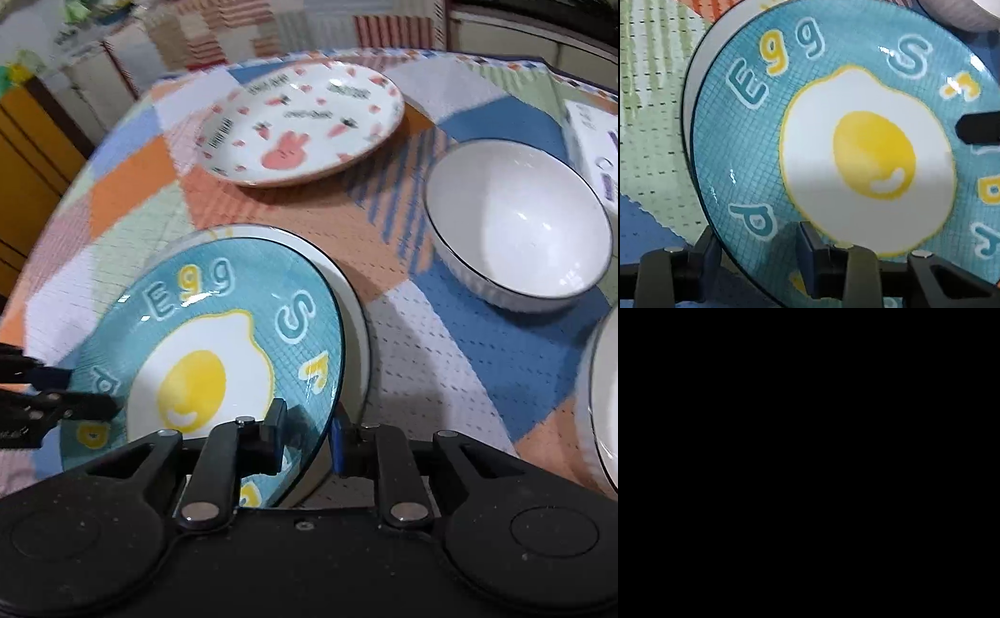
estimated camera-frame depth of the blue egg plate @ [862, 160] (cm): 19.2
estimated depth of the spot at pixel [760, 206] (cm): 15.9
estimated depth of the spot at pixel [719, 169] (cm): 15.1
